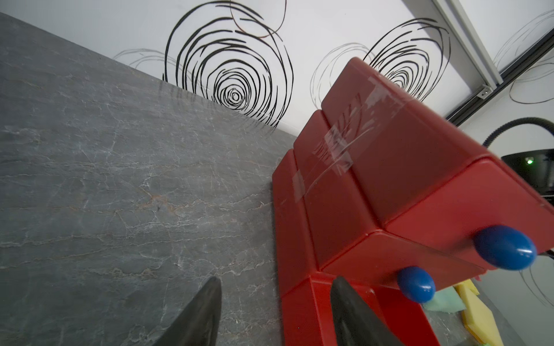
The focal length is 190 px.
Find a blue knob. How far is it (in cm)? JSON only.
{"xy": [416, 284], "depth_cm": 18.2}
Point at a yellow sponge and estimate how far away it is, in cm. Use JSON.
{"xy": [479, 323], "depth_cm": 39.5}
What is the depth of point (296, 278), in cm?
20.8
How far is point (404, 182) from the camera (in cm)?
13.6
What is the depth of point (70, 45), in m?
0.331
